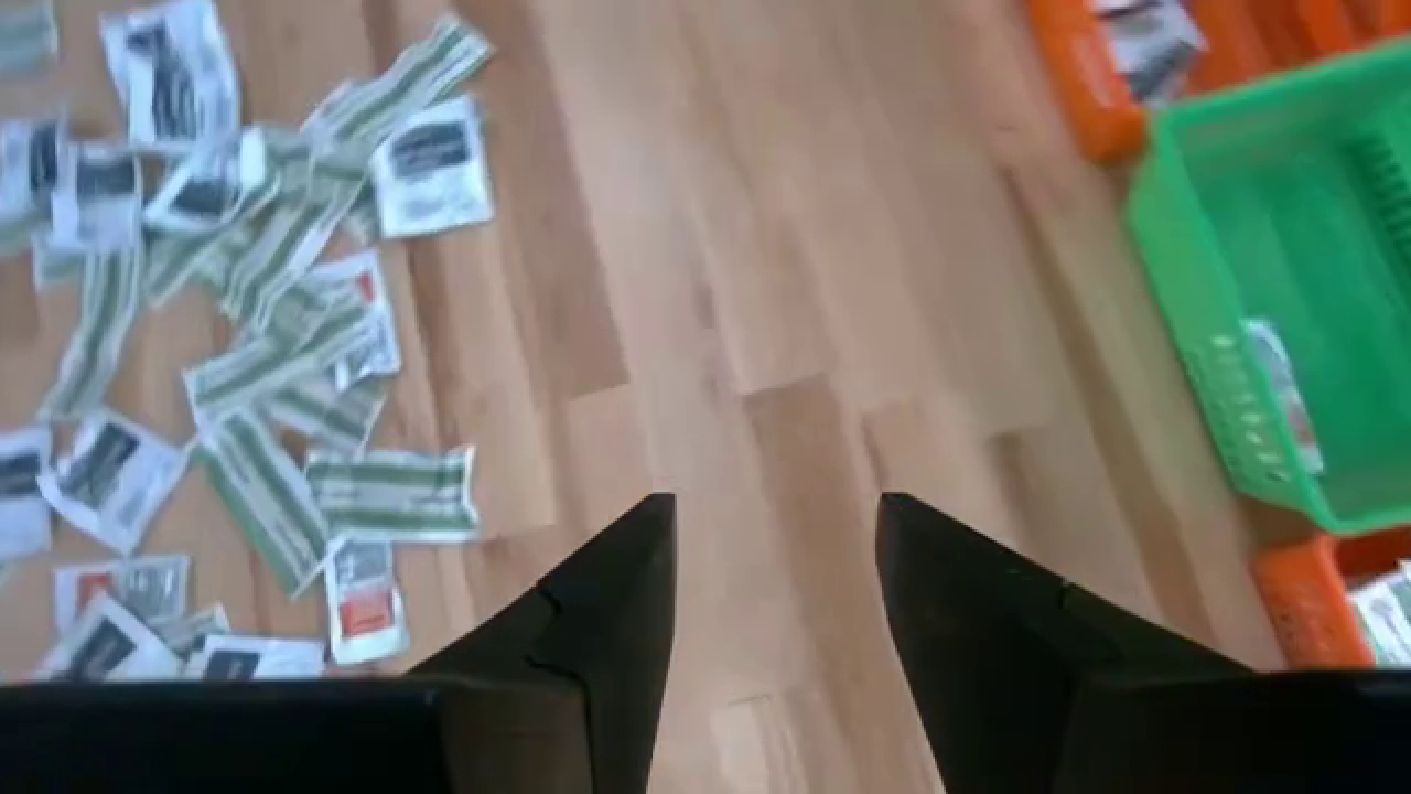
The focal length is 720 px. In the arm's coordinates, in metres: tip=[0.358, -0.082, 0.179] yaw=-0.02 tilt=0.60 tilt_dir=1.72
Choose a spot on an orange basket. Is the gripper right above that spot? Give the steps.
Orange basket: at (1306, 572)
Where the gripper would land: (797, 547)
Offset right in the picture ≈ 0.168 m
Offset up in the picture ≈ -0.010 m
Picture right, in the arm's axes = (cos(yaw), sin(yaw)) = (cos(-0.02), sin(-0.02)) = (1.000, -0.020)
Picture up, in the arm's axes = (-sin(yaw), cos(yaw)) = (0.020, 1.000)
Move = offset right × picture right + offset up × picture up = 0.168 × (1.000, -0.020) + (-0.010) × (0.020, 1.000) = (0.168, -0.013) m
New position = tip + move = (0.358, -0.082) + (0.168, -0.013) = (0.526, -0.095) m
Length of the move = √(0.168² + (-0.013)²) = 0.169 m
Lined up (within 0.02 m)? 0.169 ≥ 0.02, so no
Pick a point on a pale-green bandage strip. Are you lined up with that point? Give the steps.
Pale-green bandage strip: at (389, 495)
Where the gripper would land: (797, 547)
Offset right in the picture ≈ -0.174 m
Offset up in the picture ≈ 0.021 m
Picture right, in the arm's axes = (cos(yaw), sin(yaw)) = (cos(-0.02), sin(-0.02)) = (1.000, -0.020)
Picture up, in the arm's axes = (-sin(yaw), cos(yaw)) = (0.020, 1.000)
Move = offset right × picture right + offset up × picture up = -0.174 × (1.000, -0.020) + 0.021 × (0.020, 1.000) = (-0.174, 0.024) m
New position = tip + move = (0.358, -0.082) + (-0.174, 0.024) = (0.184, -0.058) m
Length of the move = √((-0.174)² + 0.024²) = 0.176 m
Lined up (within 0.02 m)? 0.176 ≥ 0.02, so no
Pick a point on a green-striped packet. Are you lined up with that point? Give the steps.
Green-striped packet: at (252, 470)
Where the gripper would land: (797, 547)
Offset right in the picture ≈ -0.239 m
Offset up in the picture ≈ 0.031 m
Picture right, in the arm's axes = (cos(yaw), sin(yaw)) = (cos(-0.02), sin(-0.02)) = (1.000, -0.020)
Picture up, in the arm's axes = (-sin(yaw), cos(yaw)) = (0.020, 1.000)
Move = offset right × picture right + offset up × picture up = -0.239 × (1.000, -0.020) + 0.031 × (0.020, 1.000) = (-0.238, 0.036) m
New position = tip + move = (0.358, -0.082) + (-0.238, 0.036) = (0.120, -0.046) m
Length of the move = √((-0.238)² + 0.036²) = 0.241 m
Lined up (within 0.02 m)? 0.241 ≥ 0.02, so no
